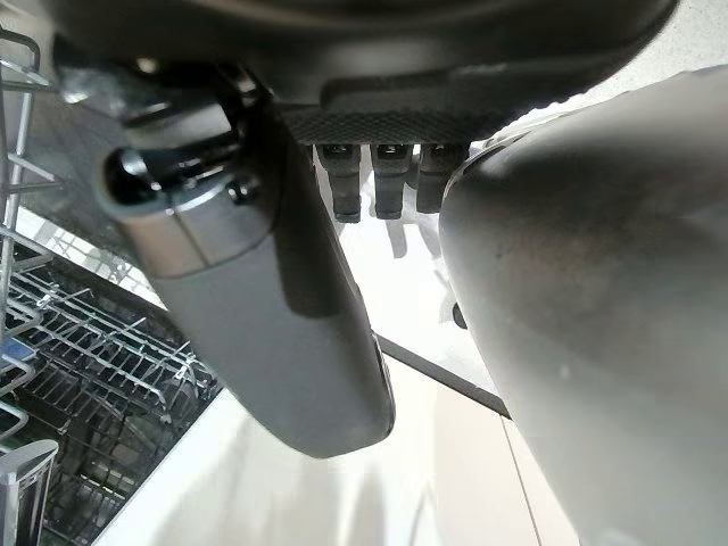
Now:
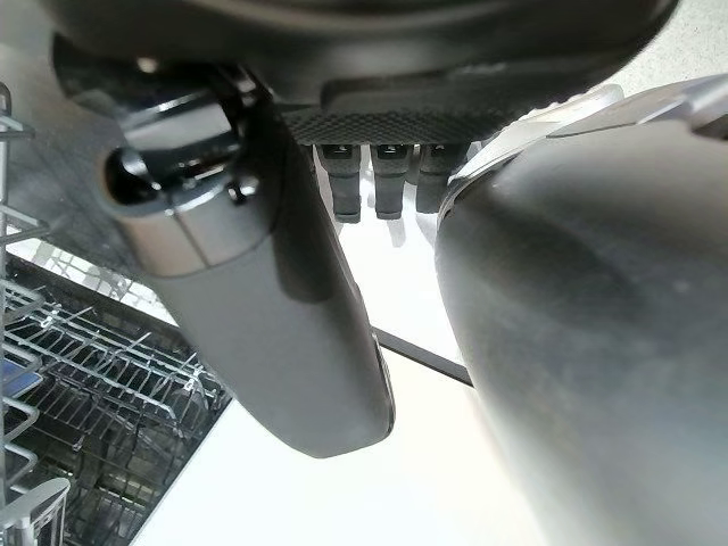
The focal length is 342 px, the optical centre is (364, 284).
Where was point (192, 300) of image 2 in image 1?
on the gripper
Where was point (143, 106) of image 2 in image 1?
on the gripper
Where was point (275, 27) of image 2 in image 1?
on the gripper
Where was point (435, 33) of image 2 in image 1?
on the gripper
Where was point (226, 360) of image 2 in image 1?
on the gripper
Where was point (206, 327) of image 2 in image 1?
on the gripper
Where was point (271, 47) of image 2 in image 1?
on the gripper
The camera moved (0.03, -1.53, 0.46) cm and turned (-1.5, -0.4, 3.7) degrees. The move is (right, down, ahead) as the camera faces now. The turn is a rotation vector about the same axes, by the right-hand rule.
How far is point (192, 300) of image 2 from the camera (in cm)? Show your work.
Match in image 1: it moves with the camera, so can't triangulate
Depth by eye ≈ 5.7 cm
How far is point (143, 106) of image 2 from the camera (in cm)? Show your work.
Match in image 1: it moves with the camera, so can't triangulate
Depth by eye ≈ 4.7 cm
